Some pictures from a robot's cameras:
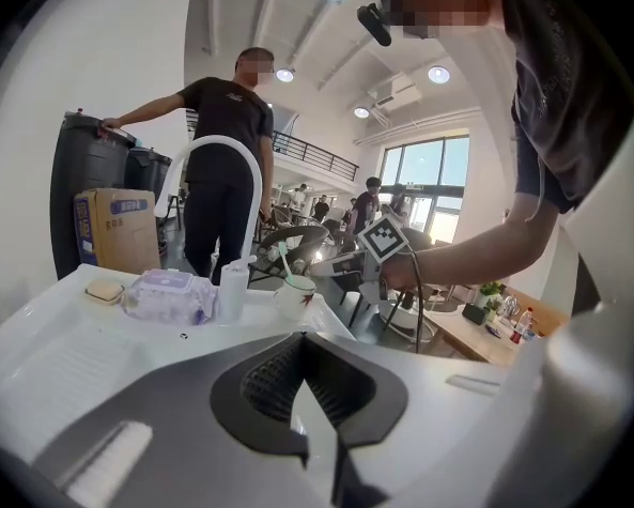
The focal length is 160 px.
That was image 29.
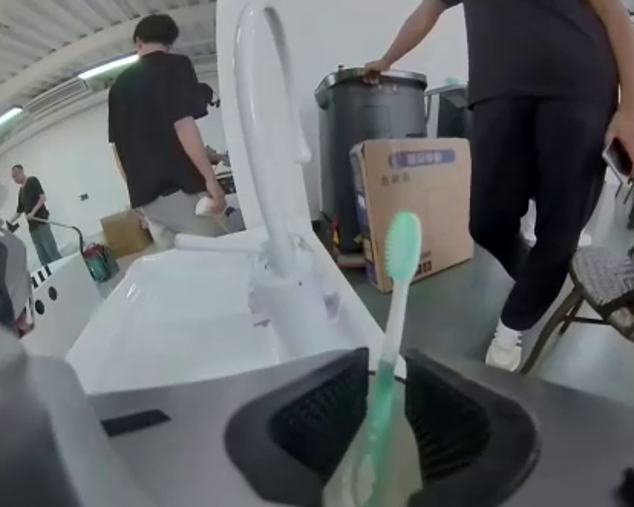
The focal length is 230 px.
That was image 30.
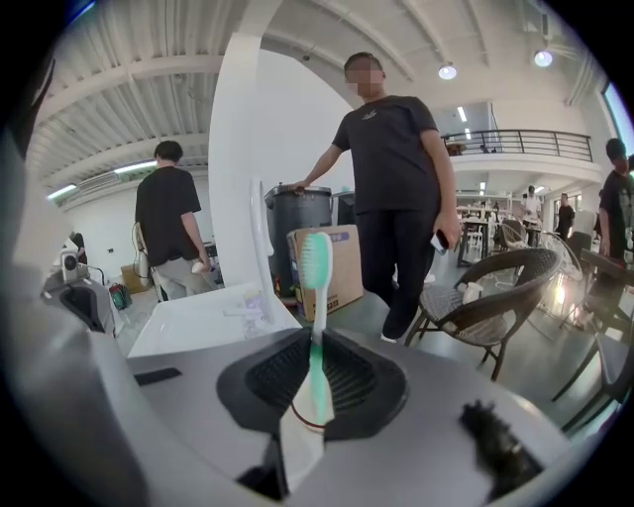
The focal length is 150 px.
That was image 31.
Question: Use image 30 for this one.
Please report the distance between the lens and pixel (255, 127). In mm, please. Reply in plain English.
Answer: Estimated at 142 millimeters.

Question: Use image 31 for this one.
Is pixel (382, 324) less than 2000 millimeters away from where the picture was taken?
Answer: Yes.

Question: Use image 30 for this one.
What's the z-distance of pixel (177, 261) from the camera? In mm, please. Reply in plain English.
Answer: Close to 547 millimeters.

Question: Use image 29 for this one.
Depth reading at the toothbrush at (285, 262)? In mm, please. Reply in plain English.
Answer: Roughly 385 millimeters.

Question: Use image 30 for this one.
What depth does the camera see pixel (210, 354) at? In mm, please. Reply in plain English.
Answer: The depth is 283 millimeters.

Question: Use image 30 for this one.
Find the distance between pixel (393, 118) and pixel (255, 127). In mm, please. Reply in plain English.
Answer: They're about 1066 millimeters apart.

